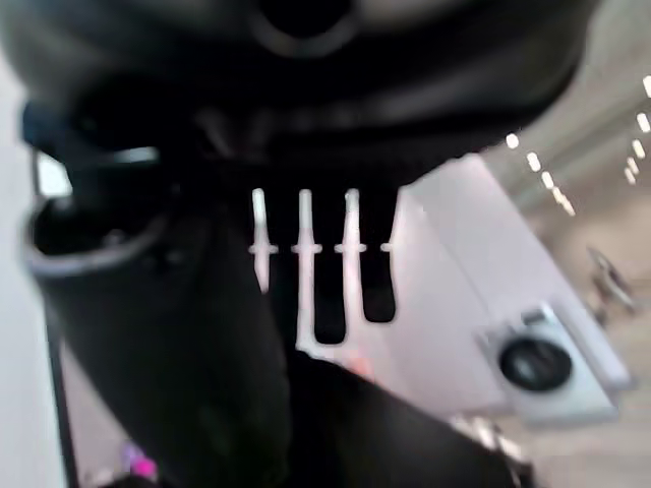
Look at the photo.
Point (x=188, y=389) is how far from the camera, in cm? 6.8 centimeters.
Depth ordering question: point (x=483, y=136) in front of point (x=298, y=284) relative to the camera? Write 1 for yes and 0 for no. 1
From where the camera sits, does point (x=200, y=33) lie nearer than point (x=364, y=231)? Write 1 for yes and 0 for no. 1
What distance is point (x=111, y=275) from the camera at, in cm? 5.6 centimeters.
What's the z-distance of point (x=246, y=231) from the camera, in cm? 8.2 centimeters.
